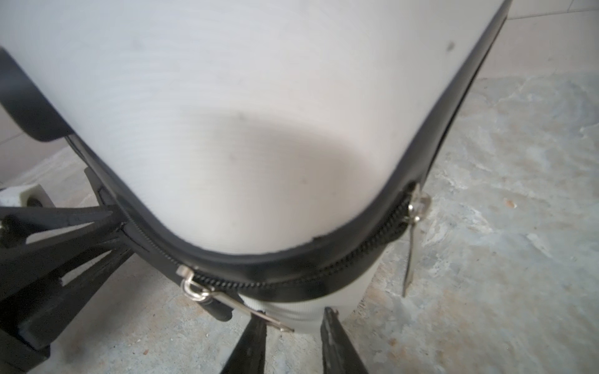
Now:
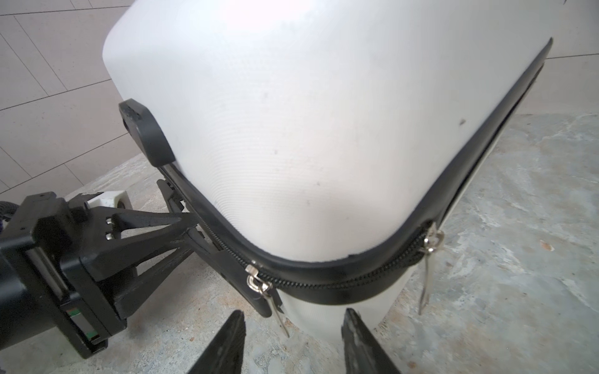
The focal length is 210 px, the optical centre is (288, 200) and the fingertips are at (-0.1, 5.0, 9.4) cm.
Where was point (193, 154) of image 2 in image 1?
[90, 118]
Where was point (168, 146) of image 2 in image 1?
[52, 109]
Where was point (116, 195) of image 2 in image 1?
[23, 190]
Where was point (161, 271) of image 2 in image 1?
[90, 281]
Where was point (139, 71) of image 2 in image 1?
out of view
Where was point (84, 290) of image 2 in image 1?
out of view
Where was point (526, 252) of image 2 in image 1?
[492, 212]
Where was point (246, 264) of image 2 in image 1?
[179, 264]
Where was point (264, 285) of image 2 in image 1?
[204, 291]
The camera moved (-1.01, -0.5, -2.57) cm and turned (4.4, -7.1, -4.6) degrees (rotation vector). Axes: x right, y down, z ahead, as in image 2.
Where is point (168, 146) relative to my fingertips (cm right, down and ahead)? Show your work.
Match in image 1: (52, 109)
Lens distortion: small
Without the rotation = (52, 109) rotated by (-4.4, 7.1, 4.6) degrees = (116, 122)
Shift in x = 116 − 168 = -52 px
Pixels from centre = 116 − 288 = -172 px
Depth = (focal length × move right − pixels from centre × move ahead) / shift = (210 × (-1.01) − (-172) × (-2.57)) / (-52) = (-212.1 − 442.04) / (-52) = -654.14 / (-52) = 12.6 cm
Right of the camera = (x − centre x) × depth / focal length = (168 − 288) × 12.6 / 210 = -7.2 cm
Down from the camera = (y − centre y) × depth / focal length = (146 − 200) × 12.6 / 210 = -3.2 cm
Offset = (right, down, depth) − fingertips = (-7.2, -3.2, 12.6) − (-0.1, 5.0, 9.4) = (-7.1, -8.2, 3.2) cm
Between the fingers? no
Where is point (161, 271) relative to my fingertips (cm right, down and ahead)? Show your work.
Match in image 1: (90, 281)
Lens distortion: small
Without the rotation = (90, 281) rotated by (-4.4, 7.1, 4.6) degrees = (124, 277)
Shift in x = 124 − 161 = -37 px
Pixels from centre = 124 − 288 = -164 px
Depth = (focal length × move right − pixels from centre × move ahead) / shift = (210 × (-1.01) − (-164) × (-2.57)) / (-37) = (-212.1 − 421.48) / (-37) = -633.58 / (-37) = 17.1 cm
Right of the camera ≈ -10.3 cm
Down from the camera ≈ 5.3 cm
Offset = (right, down, depth) − fingertips = (-10.3, 5.3, 17.1) − (-0.1, 5.0, 9.4) = (-10.2, 0.3, 7.7) cm
Between the fingers? no
